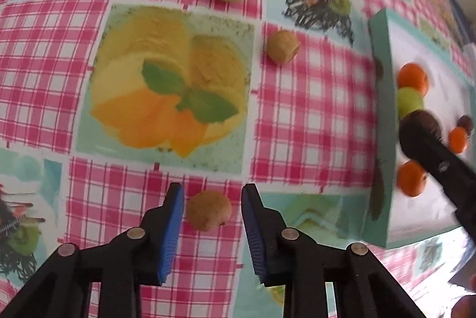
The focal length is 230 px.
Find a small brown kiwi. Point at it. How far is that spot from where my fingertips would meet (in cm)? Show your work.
Where the fingertips would meet: pixel (209, 188), depth ≈ 13.1 cm
Small brown kiwi: pixel (209, 210), depth ≈ 12.6 cm
Forward = object depth − fingertip depth = 12.6 − 13.1 = -0.5 cm
Right of the fingertips ≈ 0.0 cm
Down from the fingertips ≈ 1.1 cm
Distance = √(forward² + right² + down²) = √((-0.5)² + 0.0² + 1.1²) = 1.2 cm
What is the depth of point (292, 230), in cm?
7.8
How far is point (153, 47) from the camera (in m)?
0.155
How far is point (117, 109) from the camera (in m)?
0.147
